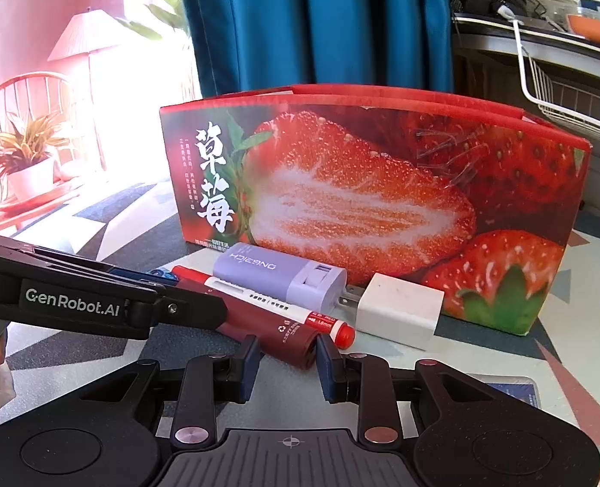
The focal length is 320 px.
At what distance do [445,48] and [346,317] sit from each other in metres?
0.39

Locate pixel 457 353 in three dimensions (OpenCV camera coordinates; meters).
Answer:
(0.093, 0.063, 0.164)

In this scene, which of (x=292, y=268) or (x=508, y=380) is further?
(x=292, y=268)

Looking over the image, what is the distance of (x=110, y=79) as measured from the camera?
65.9 centimetres

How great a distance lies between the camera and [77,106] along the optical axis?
627 millimetres

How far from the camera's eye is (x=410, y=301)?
175 millimetres

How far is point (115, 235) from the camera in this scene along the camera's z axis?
1.041 feet

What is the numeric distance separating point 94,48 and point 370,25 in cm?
68.5

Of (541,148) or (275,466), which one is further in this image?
(541,148)

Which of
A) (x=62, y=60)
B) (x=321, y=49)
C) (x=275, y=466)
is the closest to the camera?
(x=275, y=466)

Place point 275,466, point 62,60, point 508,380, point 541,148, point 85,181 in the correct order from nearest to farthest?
point 275,466
point 541,148
point 508,380
point 62,60
point 85,181

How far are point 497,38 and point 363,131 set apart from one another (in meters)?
0.38

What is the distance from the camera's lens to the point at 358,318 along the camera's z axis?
7.10 inches

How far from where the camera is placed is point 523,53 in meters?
0.28

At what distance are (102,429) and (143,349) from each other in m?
0.14

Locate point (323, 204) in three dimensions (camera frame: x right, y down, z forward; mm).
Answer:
(15, -24, 199)

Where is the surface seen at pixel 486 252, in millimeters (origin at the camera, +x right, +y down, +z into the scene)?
(104, 3, 159)

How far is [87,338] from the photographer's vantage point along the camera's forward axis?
0.595ft

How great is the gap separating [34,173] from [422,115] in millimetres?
878

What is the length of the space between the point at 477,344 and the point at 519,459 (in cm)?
14.6

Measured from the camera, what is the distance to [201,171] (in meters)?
0.24

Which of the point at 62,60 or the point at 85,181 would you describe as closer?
the point at 62,60

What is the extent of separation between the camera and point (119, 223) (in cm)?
34.5
